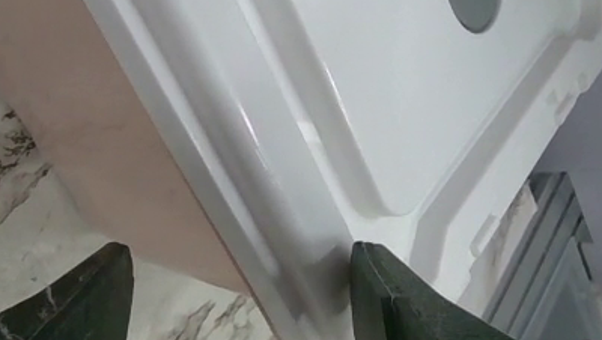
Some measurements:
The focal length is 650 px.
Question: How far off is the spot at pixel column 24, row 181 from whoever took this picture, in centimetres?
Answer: Close to 25.1 centimetres.

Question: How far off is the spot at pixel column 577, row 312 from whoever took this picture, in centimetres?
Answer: Close to 63.3 centimetres.

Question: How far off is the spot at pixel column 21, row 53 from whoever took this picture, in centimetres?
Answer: Close to 19.9 centimetres.

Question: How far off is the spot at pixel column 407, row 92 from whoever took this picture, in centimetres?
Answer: Close to 17.8 centimetres.

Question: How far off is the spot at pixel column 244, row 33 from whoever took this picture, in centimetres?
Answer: Close to 13.6 centimetres.

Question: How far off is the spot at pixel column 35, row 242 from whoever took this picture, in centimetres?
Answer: Close to 25.4 centimetres.

